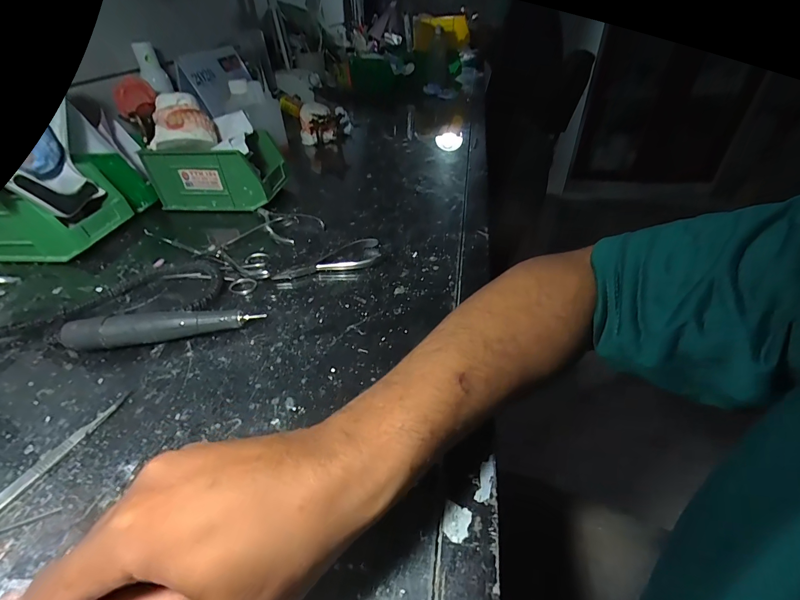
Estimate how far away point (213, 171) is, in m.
0.52
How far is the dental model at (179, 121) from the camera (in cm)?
49.8
